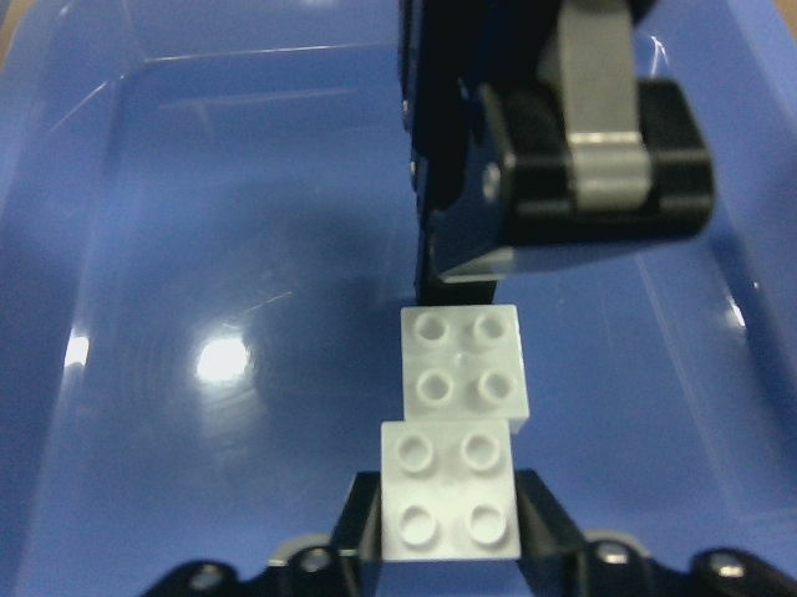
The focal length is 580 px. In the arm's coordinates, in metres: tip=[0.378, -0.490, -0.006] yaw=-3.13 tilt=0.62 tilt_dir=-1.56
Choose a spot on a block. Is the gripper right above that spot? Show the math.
Block: at (450, 509)
Spot straight below the gripper: (443, 506)
Offset right in the image ~ 0.001 m
Offset up in the image ~ -0.005 m
Image right, in the arm's axes = (cos(yaw), sin(yaw)) = (cos(-3.13), sin(-3.13)) = (-1.000, -0.012)
Image up, in the arm's axes = (-sin(yaw), cos(yaw)) = (0.012, -1.000)
Move = offset right * image right + offset up * image up = 0.001 * (-1.000, -0.012) + (-0.005) * (0.012, -1.000) = (-0.001, 0.005) m
Goal = tip + move = (0.378, -0.490) + (-0.001, 0.005) = (0.377, -0.485) m
Length of the move = sqrt((-0.001)**2 + 0.005**2) = 0.005 m
Lined up (within 0.02 m)? 0.005 < 0.02, so yes
